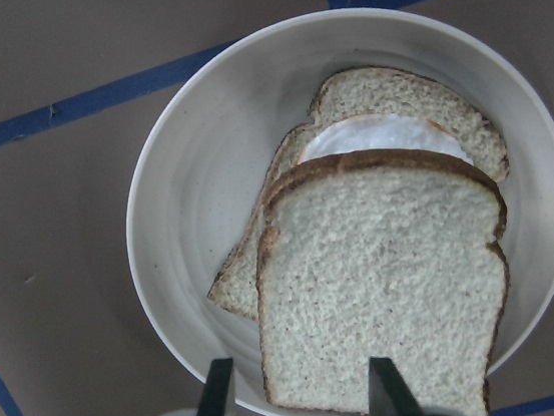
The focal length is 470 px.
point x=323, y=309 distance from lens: 21 centimeters
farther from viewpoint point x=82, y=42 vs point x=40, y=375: point x=40, y=375
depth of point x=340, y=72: 20 centimeters
